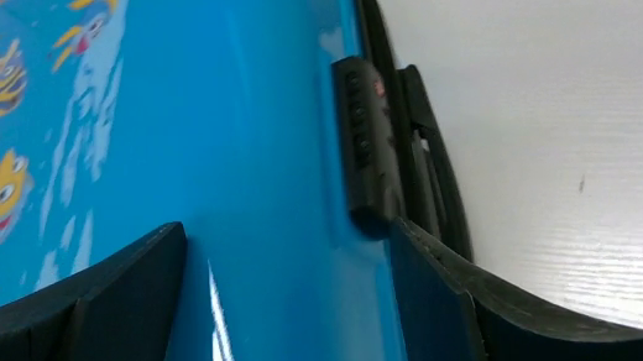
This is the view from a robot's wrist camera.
answer left or right: which way must the blue shell move to be horizontally centred in the image? Format: JSON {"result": "right"}
Quick check: is the gripper on the right side of the black combination lock? Format: JSON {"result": false}
